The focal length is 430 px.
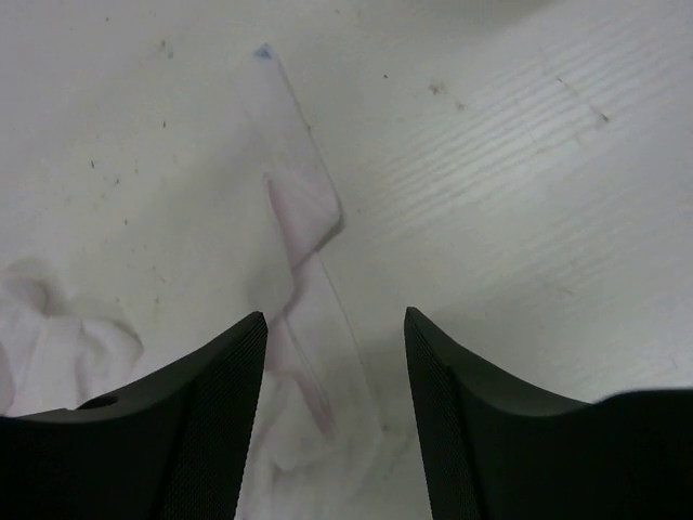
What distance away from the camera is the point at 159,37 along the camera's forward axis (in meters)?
0.225

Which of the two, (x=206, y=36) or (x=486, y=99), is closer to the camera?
(x=486, y=99)

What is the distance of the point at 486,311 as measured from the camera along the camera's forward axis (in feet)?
0.601

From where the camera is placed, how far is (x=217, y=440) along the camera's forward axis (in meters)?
0.096

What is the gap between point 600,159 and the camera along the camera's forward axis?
169mm

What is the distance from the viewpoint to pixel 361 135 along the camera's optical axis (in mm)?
196

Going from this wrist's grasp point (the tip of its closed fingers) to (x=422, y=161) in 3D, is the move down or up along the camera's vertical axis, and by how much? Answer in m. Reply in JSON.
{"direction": "up", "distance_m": 0.064}

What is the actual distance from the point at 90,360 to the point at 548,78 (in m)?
0.277

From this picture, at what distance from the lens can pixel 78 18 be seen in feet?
0.788

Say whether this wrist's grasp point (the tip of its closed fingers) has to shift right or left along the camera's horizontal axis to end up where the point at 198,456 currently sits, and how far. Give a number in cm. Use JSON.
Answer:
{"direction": "left", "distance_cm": 2.5}

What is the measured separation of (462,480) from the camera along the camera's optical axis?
7.6cm

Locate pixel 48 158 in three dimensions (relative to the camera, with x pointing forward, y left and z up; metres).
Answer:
(0.250, 0.178, 0.062)

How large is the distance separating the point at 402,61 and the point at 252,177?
0.291ft

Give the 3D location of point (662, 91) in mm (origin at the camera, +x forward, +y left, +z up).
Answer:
(162, -121, 66)

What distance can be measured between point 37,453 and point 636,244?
192mm

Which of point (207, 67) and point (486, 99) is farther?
point (207, 67)

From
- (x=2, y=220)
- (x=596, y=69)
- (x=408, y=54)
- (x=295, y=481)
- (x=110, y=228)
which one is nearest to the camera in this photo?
(x=596, y=69)

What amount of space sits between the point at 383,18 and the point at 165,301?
0.179m

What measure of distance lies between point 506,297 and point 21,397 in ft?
0.960

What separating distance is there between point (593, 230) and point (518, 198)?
3.2 cm

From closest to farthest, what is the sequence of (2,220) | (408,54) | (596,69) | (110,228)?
1. (596,69)
2. (408,54)
3. (110,228)
4. (2,220)

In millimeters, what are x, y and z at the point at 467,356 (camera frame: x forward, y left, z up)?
(99, -28, -22)

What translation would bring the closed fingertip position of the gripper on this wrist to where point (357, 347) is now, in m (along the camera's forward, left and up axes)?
(0.051, -0.009, -0.020)

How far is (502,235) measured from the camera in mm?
180

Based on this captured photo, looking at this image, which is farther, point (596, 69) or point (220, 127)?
point (220, 127)

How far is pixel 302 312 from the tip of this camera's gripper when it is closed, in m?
0.061

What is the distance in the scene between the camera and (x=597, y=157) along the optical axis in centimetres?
16.9
